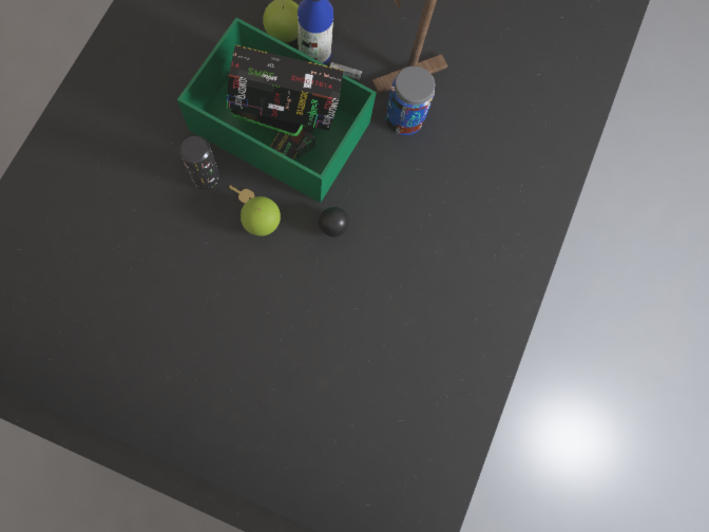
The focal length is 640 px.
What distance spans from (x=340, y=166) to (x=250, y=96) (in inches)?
8.72

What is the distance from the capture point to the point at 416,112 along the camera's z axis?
1.189 metres

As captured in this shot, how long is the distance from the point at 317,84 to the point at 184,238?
0.381 m

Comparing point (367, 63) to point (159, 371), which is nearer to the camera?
point (159, 371)

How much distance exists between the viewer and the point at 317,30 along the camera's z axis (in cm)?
118.5

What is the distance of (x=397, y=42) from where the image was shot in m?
1.338

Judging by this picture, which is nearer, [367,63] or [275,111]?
[275,111]

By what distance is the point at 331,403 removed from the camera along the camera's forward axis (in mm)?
1142

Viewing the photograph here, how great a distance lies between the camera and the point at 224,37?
1177 mm

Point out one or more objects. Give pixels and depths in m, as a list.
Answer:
- box [283,88]: 1.073 m
- jar [409,100]: 1.156 m
- can [199,162]: 1.101 m

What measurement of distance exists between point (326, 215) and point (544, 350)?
3.886ft

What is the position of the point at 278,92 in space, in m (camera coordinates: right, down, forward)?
(-0.131, -0.296, 1.085)

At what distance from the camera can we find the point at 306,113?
44.64 inches

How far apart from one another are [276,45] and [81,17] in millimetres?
1432

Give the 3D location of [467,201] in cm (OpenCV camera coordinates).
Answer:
(22.4, -12.8, 126.0)

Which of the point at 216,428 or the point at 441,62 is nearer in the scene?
the point at 216,428

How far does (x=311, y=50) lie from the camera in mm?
1248

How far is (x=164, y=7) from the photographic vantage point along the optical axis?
1.319 m
